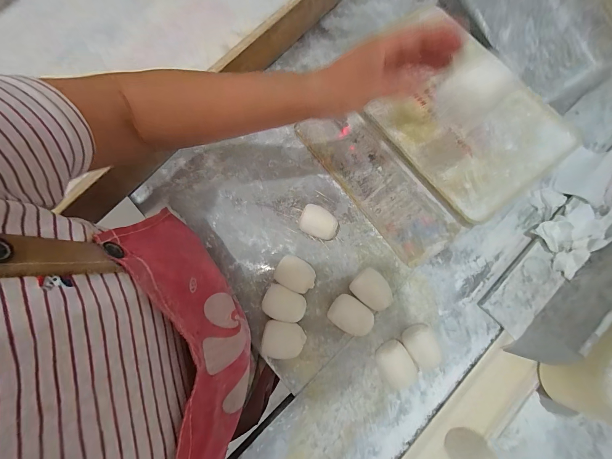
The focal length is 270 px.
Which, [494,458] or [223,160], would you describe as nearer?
[494,458]

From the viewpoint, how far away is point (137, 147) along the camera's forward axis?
307 millimetres

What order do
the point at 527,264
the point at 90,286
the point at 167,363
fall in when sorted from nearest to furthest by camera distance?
1. the point at 90,286
2. the point at 167,363
3. the point at 527,264

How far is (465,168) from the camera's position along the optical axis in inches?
15.81

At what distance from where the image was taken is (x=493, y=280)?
0.46 m

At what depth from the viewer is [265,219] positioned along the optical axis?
48.1 centimetres

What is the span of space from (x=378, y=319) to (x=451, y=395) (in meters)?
0.15

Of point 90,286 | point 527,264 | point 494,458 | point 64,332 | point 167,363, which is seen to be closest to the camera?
point 64,332

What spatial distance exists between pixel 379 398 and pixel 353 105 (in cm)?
41.4

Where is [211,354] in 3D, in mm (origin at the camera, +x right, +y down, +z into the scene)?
(-114, 150, 329)

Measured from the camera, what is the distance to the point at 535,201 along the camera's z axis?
1.627 ft

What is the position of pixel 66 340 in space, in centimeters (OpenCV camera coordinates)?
(-17.7, 8.2, 20.0)

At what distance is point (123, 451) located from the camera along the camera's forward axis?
0.20 m

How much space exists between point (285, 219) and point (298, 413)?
301 mm

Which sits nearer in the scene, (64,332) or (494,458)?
(64,332)

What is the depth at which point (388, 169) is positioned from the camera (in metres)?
0.44

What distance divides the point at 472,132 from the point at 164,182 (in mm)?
521

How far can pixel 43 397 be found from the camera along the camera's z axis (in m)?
0.18

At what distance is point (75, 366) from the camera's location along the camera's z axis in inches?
7.86

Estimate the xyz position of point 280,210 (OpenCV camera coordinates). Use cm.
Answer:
(-4.6, -3.4, 48.6)

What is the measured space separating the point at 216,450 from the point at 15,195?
29.5 cm

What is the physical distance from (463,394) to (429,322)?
0.11 metres

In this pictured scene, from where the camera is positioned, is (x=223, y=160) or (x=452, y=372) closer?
(x=452, y=372)
